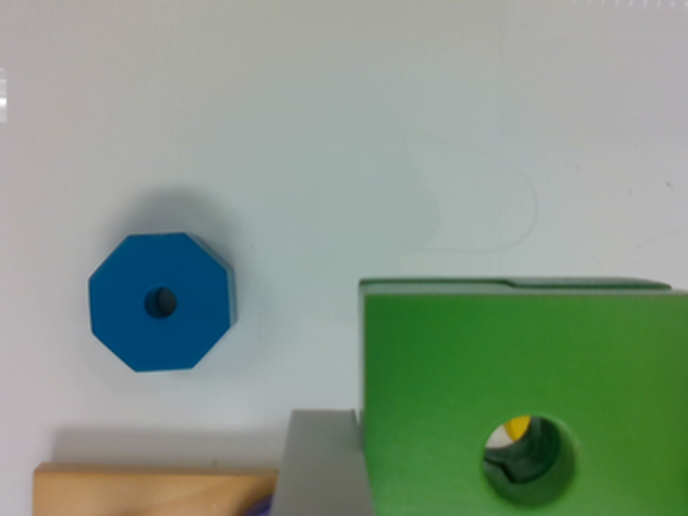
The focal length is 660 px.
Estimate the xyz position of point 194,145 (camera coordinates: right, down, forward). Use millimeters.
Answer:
(-83, -61, 364)

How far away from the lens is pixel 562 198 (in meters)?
0.369

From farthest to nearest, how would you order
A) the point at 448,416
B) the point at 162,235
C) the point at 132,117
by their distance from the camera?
the point at 132,117
the point at 162,235
the point at 448,416

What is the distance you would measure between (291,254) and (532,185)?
0.458ft

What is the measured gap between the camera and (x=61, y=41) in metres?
0.361

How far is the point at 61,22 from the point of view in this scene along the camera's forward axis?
36.1 centimetres

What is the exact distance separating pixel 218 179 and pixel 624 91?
0.756 ft

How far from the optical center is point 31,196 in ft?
1.189

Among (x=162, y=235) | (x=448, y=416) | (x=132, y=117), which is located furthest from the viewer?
(x=132, y=117)

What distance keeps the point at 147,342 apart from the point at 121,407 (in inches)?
2.10

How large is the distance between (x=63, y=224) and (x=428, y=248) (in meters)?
0.201

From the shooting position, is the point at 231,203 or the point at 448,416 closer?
the point at 448,416

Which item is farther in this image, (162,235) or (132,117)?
(132,117)

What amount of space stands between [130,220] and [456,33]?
20.7cm

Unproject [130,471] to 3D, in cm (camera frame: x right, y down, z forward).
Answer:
(-11.3, 11.3, 34.9)

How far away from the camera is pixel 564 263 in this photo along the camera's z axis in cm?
37.0

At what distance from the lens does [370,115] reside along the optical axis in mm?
366

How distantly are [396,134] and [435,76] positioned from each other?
0.038 meters

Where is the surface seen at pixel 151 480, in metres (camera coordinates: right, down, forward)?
(-0.101, 0.116, 0.346)

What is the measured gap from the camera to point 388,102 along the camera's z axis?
36.6cm

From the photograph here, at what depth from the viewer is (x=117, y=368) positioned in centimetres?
36.5

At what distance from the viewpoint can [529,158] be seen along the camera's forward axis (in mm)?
369
